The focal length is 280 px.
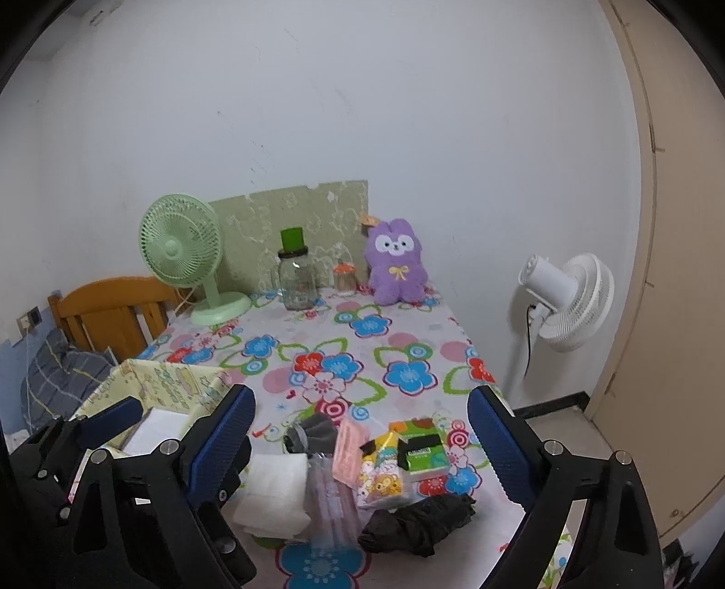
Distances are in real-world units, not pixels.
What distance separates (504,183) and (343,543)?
84.0cm

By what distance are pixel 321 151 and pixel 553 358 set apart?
1.093 meters

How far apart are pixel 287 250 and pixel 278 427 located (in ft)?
1.305

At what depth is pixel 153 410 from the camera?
1.044ft

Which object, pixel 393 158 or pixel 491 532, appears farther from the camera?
pixel 393 158

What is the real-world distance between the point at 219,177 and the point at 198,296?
0.370m

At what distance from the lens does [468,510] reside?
181 millimetres

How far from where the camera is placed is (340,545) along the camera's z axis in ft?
0.554

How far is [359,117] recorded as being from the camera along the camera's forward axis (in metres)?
0.612

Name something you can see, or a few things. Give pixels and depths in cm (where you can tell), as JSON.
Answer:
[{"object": "wooden chair", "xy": [112, 312]}, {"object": "small green packet", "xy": [420, 447], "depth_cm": 25.5}, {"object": "clear plastic sleeve", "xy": [333, 505]}]

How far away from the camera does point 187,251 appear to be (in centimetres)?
50.0

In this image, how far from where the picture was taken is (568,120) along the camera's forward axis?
57.8 cm

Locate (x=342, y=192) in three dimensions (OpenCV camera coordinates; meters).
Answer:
(-0.050, -0.262, 0.688)

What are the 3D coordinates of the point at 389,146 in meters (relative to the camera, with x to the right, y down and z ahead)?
(0.068, -0.376, 0.644)

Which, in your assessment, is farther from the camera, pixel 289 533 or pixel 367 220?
pixel 367 220

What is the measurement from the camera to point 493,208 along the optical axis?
704 mm

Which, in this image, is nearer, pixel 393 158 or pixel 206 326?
pixel 206 326

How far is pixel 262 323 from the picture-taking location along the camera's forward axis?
23.52 inches
